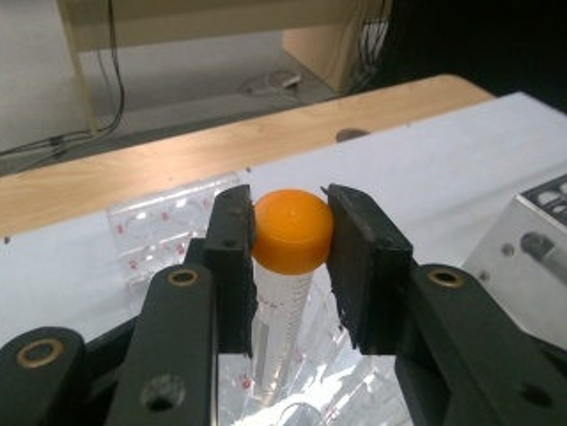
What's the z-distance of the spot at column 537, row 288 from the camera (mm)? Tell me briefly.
In this image, the depth of the spot at column 537, row 288 is roughly 256mm.
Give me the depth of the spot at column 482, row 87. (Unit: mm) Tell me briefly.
The camera sees the spot at column 482, row 87 at a depth of 1170mm.
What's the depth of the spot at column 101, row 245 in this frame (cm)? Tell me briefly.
The depth of the spot at column 101, row 245 is 27cm.
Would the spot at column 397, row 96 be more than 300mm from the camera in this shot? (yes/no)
yes
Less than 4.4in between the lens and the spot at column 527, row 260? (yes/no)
no
